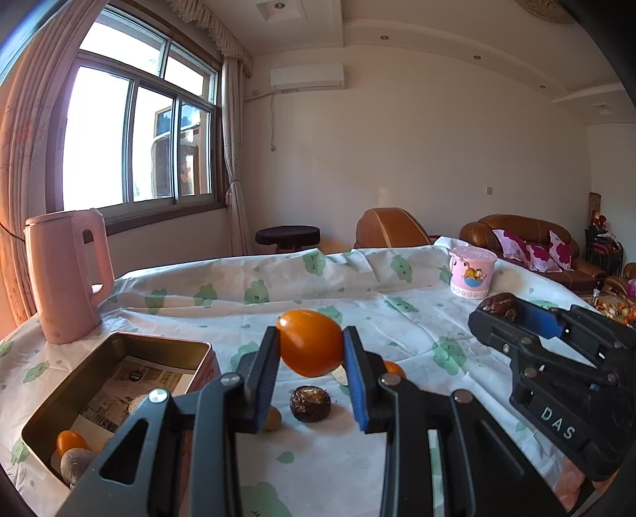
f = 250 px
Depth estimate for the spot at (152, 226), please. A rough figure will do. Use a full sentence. From the viewpoint of this photo, the spot at (152, 226) is 130cm away.
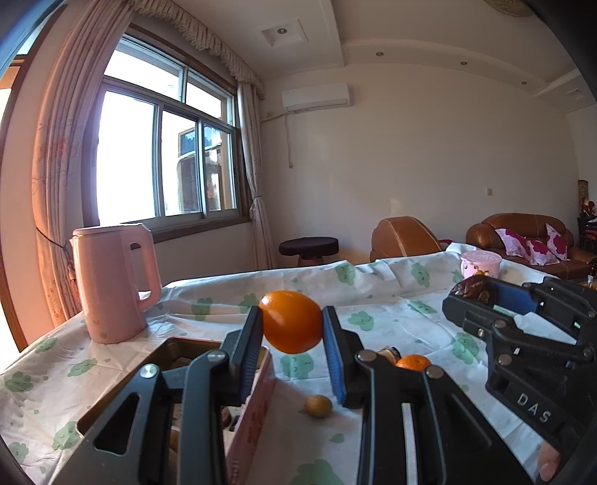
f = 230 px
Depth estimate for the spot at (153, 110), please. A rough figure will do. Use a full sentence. From the viewpoint of this photo, the spot at (153, 110) is 118cm away.
